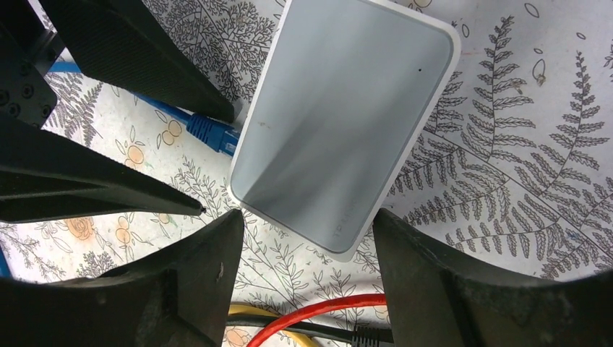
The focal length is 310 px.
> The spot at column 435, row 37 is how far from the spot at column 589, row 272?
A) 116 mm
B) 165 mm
A) 116 mm
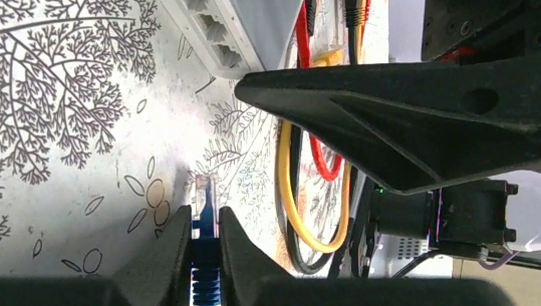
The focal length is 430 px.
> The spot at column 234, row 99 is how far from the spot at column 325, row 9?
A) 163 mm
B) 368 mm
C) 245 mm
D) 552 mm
A) 163 mm
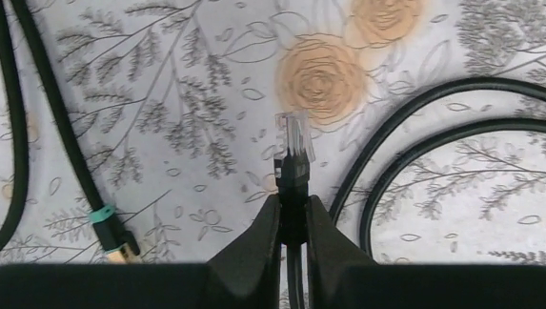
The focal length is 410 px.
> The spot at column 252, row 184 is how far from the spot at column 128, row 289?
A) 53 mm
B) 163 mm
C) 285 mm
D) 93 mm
B) 163 mm
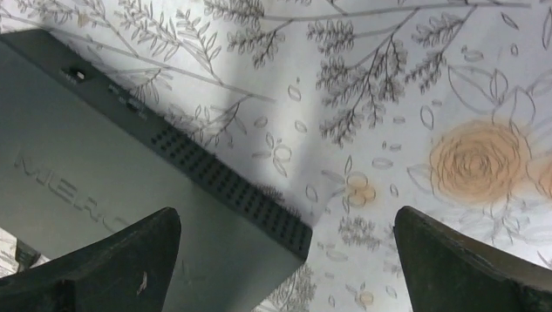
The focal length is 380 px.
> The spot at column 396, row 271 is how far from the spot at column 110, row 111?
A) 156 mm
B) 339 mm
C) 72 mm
A) 156 mm
